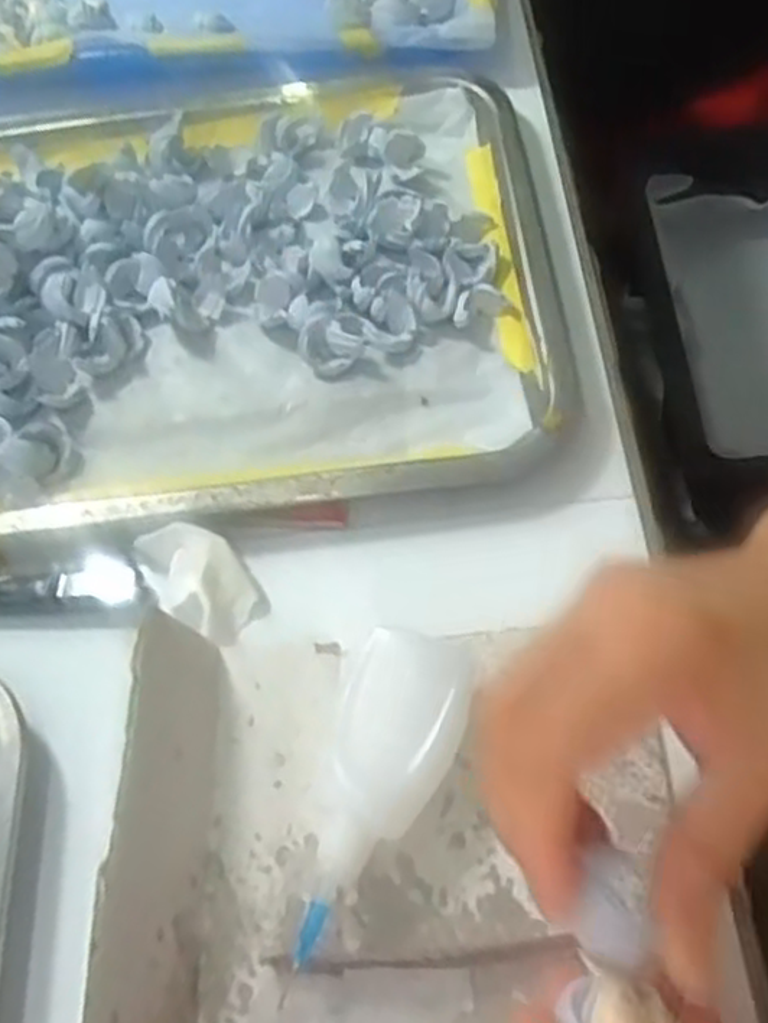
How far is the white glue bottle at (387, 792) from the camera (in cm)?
31.7
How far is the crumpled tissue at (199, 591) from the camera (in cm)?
37.7
